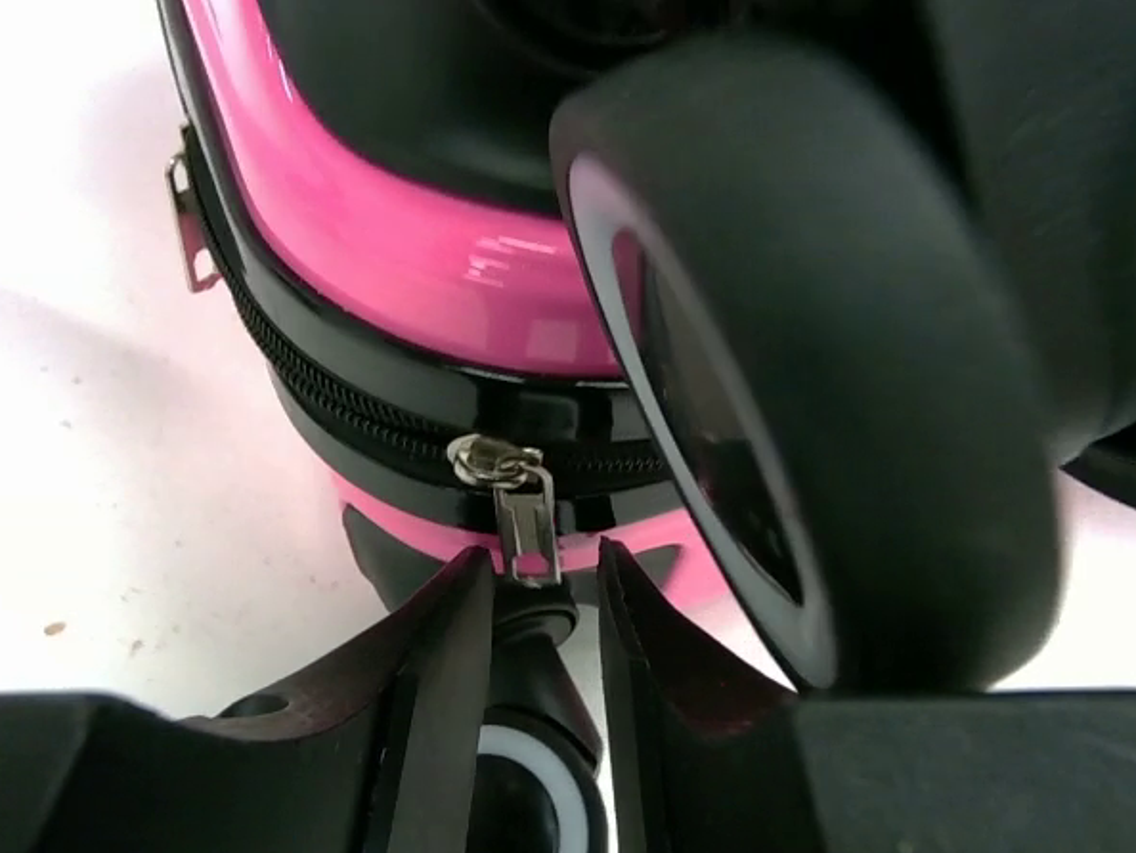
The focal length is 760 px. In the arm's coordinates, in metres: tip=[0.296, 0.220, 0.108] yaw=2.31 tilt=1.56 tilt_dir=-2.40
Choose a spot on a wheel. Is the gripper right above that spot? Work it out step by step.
Wheel: at (817, 362)
Spot straight below the gripper: (545, 560)
Gap right in the picture ≈ 0.014 m
Gap up in the picture ≈ -0.038 m, after correcting for the viewing angle (in raw pixels, the point is above the landing spot)
Picture right, in the arm's axes = (cos(yaw), sin(yaw)) = (cos(2.31), sin(2.31)) = (-0.674, 0.739)
Picture up, in the arm's axes = (-sin(yaw), cos(yaw)) = (-0.739, -0.674)
Move = gap right * picture right + gap up * picture up = 0.014 * (-0.674, 0.739) + (-0.038) * (-0.739, -0.674) = (0.019, 0.036) m
Goal = tip + move = (0.296, 0.220) + (0.019, 0.036) = (0.315, 0.256) m
Distance to move = sqrt(0.019^2 + 0.036^2) = 0.041 m
Lined up (within 0.02 m)? 0.041 >= 0.02, so no
